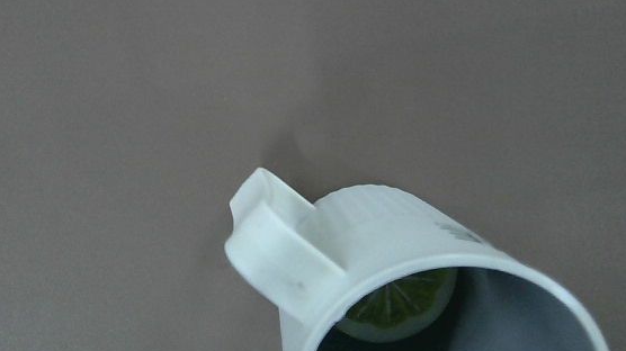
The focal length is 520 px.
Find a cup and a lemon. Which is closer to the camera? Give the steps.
Cup: pixel (402, 236), depth: about 15.6 cm
Lemon: pixel (398, 309), depth: about 20.8 cm
Depths: 15.6 < 20.8
Closer to the camera: cup
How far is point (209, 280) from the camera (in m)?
0.22
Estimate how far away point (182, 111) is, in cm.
21.2
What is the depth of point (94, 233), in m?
0.22
